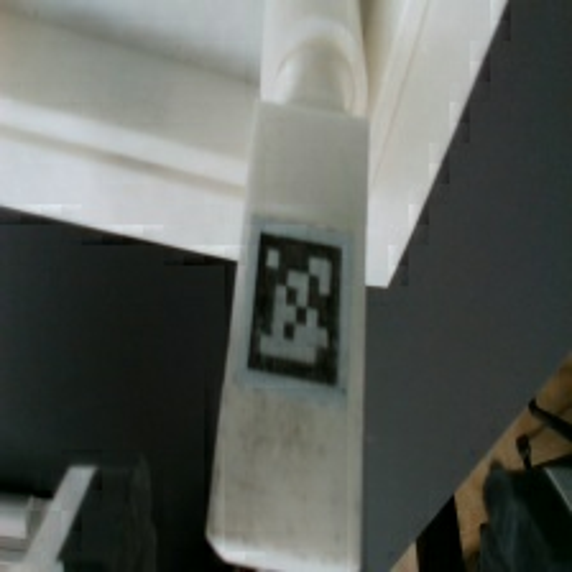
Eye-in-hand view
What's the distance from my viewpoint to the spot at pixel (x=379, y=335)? 23.8 cm
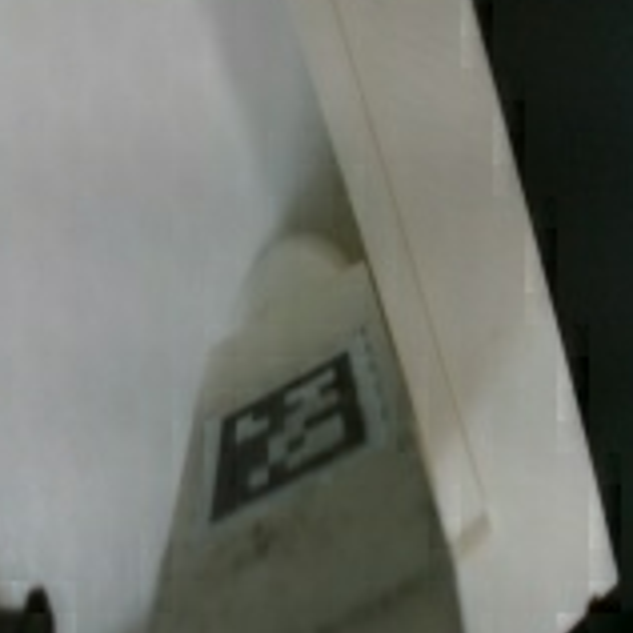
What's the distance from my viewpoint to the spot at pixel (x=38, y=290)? 13.8 cm
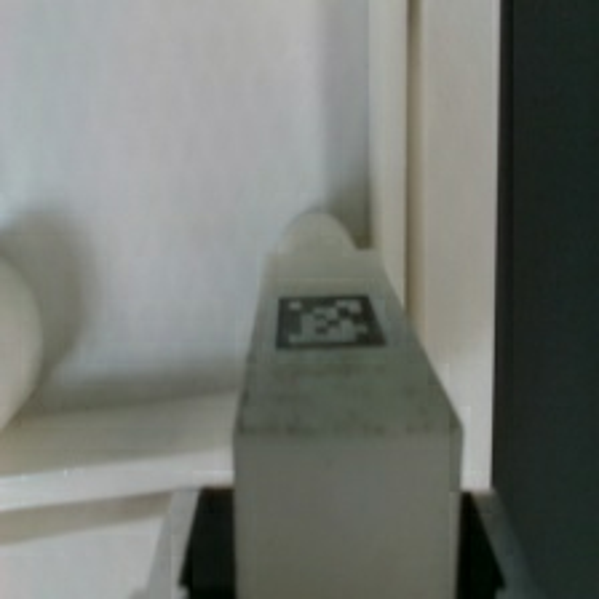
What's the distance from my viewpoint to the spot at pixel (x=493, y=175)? 11.8 cm
